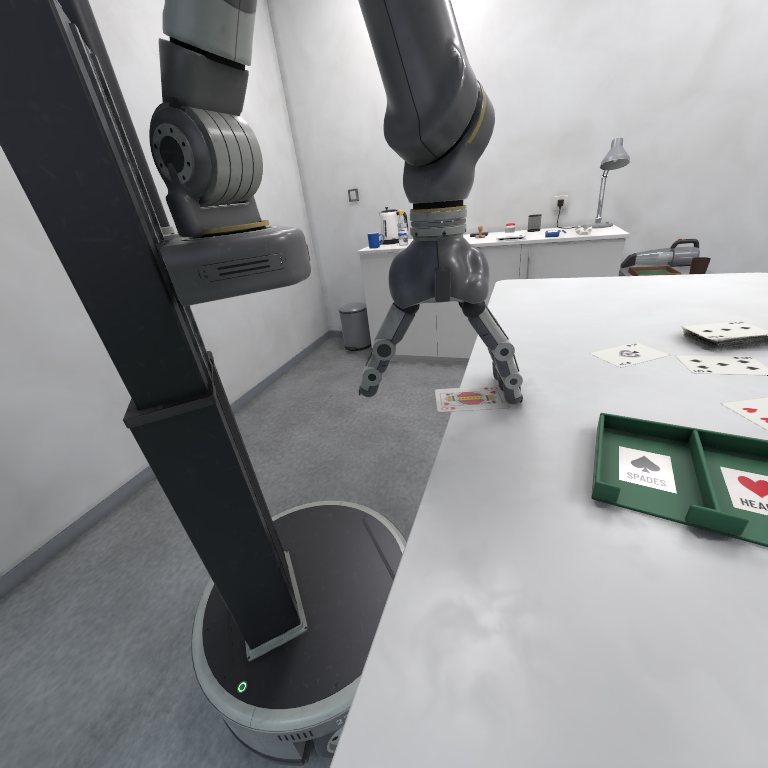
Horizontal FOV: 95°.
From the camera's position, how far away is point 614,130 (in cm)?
206.7

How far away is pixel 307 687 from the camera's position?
29.46 inches

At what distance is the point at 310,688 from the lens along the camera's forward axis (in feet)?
2.45

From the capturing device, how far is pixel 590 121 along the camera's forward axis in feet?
6.83

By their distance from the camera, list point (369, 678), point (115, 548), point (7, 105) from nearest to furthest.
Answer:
1. point (369, 678)
2. point (7, 105)
3. point (115, 548)

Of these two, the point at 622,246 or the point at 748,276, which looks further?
the point at 622,246

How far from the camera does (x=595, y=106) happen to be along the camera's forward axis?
2046mm

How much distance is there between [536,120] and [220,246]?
2.51m

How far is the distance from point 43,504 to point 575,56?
342.9cm

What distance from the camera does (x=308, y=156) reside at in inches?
107.22

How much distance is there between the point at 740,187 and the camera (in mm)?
2001

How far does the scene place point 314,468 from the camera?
1763 mm

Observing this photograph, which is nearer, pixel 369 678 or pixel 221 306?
pixel 369 678

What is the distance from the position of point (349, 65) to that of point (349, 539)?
9.565 ft

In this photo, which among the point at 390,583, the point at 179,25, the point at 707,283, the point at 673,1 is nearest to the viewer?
the point at 179,25

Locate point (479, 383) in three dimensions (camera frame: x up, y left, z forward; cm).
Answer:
(0.1, -13.3, 48.9)

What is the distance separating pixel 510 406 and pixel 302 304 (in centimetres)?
278.0

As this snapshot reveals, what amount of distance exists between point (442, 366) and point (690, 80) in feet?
6.74

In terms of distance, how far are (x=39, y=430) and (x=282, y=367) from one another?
1529 mm

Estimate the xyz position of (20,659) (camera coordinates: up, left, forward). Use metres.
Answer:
(-0.872, 1.150, 1.110)

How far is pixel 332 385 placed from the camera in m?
2.54

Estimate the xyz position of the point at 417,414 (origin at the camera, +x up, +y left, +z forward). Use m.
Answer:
(-0.182, -0.200, 2.092)

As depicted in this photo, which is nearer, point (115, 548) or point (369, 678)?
point (369, 678)
